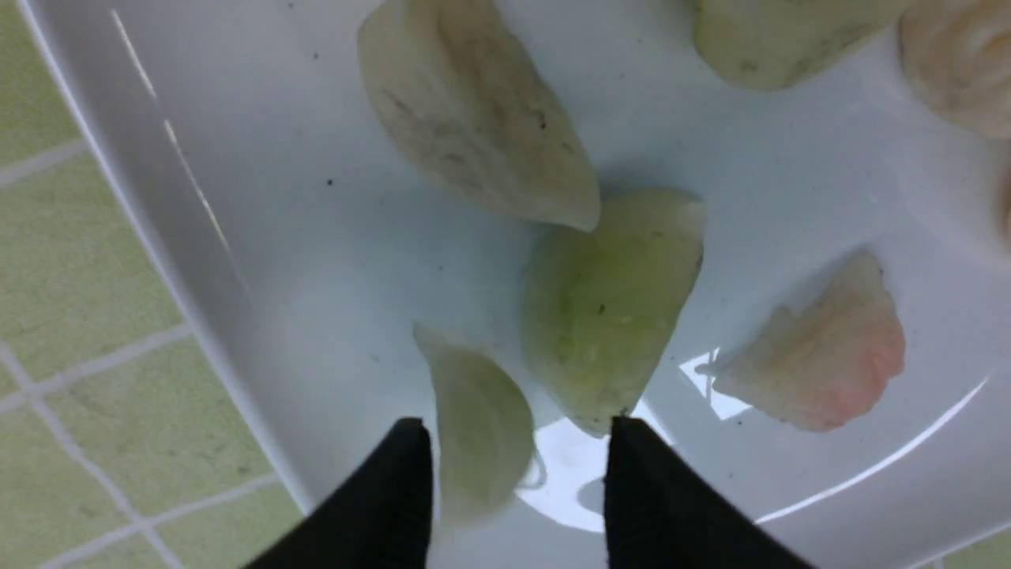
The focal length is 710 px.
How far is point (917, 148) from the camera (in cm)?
15.8
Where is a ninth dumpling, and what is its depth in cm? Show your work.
Location: (482, 427)
Endpoints: (469, 349), (493, 513)
Apparent size = sqrt((493 - 469)^2 + (513 - 349)^2) = 166 px
Physical size: about 3.9 cm
Depth = focal length * physical size / apparent size = 710 * 3.9 / 166 = 16.7 cm
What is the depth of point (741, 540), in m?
0.08
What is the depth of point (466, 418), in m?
0.16
